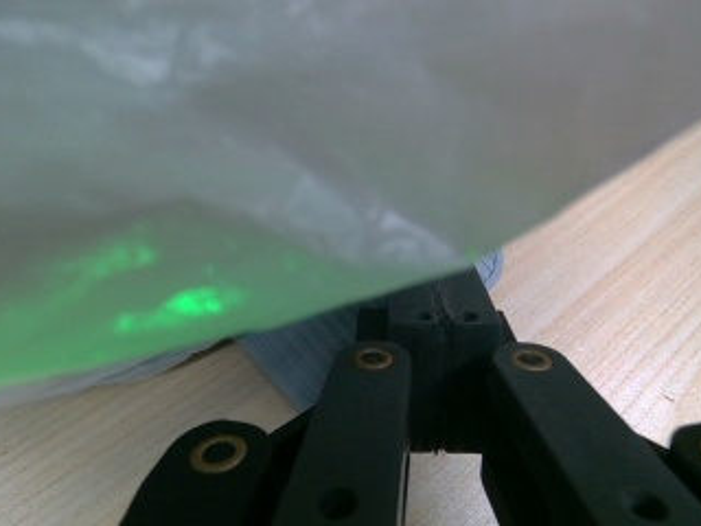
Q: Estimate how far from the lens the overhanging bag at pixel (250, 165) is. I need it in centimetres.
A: 10.7 cm or so.
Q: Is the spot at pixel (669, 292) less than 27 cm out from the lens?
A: Yes
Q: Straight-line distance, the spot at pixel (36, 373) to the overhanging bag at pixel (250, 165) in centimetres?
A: Somewhere around 5.9 cm.
